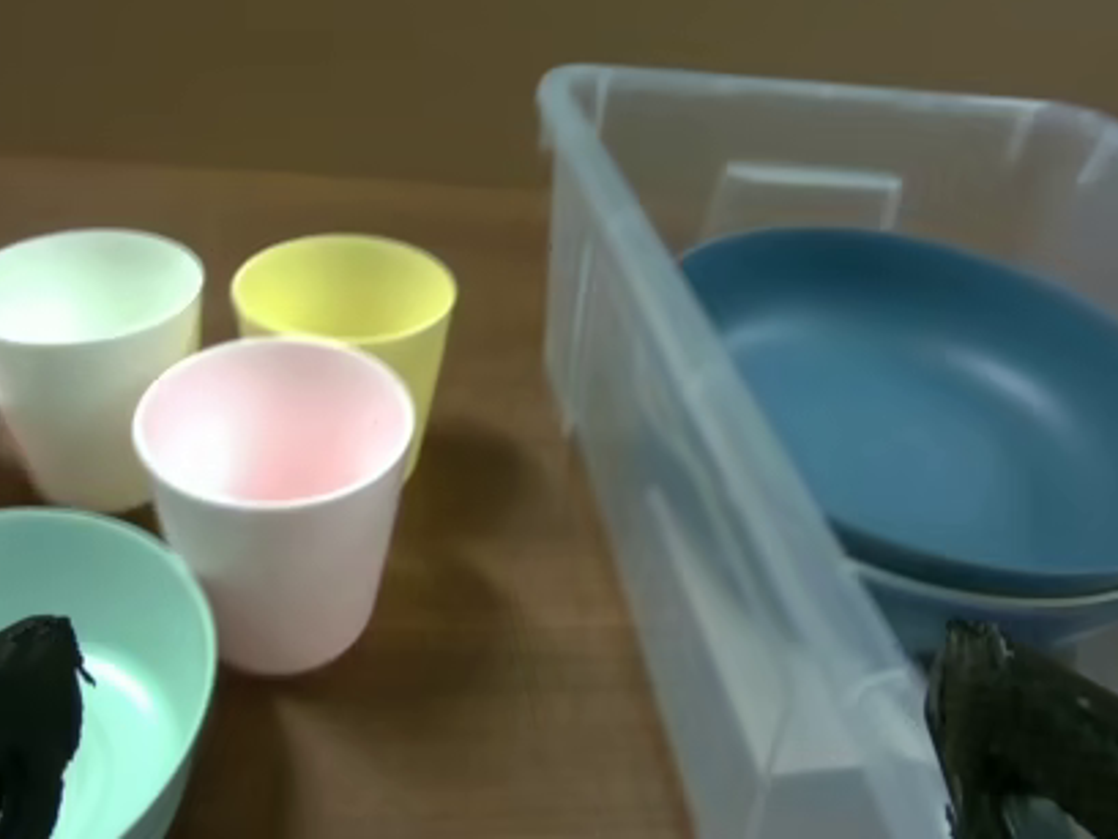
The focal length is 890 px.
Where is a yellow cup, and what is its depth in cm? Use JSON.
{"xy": [359, 291], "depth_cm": 34.6}
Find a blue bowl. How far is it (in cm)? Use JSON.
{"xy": [1010, 446], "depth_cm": 35.8}
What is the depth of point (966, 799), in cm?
8.8
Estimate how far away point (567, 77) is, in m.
0.374
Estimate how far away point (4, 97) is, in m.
0.552
